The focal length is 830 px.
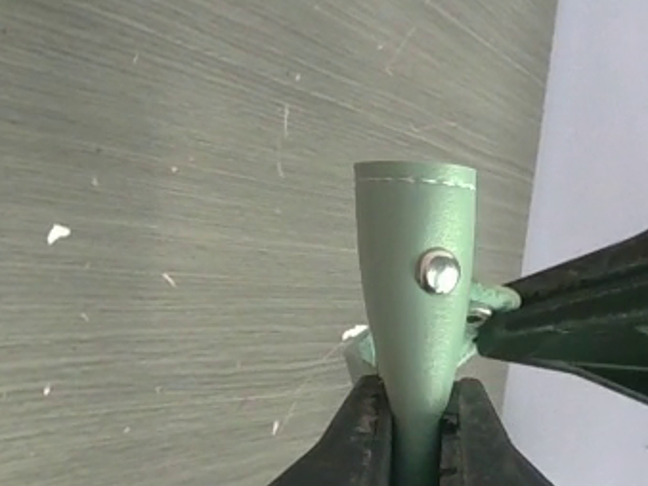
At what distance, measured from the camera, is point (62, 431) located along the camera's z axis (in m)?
0.350

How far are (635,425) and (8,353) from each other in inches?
22.71

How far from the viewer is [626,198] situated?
73.5 cm

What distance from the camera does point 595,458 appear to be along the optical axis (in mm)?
739

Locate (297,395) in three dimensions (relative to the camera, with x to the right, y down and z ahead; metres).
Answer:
(-0.014, 0.089, 0.483)

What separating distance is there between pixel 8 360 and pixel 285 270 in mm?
170

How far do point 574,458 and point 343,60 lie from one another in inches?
18.18

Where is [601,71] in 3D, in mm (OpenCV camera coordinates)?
(259, -159, 756)

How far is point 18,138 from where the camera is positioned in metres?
0.324

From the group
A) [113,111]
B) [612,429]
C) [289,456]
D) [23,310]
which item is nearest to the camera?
[23,310]

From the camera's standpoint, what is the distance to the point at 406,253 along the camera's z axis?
0.118m

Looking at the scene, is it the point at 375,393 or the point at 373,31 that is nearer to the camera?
the point at 375,393

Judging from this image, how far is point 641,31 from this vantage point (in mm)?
738

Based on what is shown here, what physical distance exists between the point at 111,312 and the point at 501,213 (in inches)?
16.64

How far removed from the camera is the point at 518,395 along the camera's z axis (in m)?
0.781

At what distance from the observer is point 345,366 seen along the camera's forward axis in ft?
1.721

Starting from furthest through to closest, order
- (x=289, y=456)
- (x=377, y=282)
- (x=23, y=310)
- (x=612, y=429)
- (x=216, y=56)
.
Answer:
(x=612, y=429), (x=289, y=456), (x=216, y=56), (x=23, y=310), (x=377, y=282)

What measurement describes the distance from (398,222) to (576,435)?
696mm

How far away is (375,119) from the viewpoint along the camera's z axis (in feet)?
1.726

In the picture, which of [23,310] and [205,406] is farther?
[205,406]

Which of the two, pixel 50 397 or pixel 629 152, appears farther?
pixel 629 152

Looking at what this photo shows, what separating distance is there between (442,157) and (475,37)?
0.100 metres

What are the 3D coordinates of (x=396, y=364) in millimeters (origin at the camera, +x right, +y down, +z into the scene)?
(11, 18, 118)
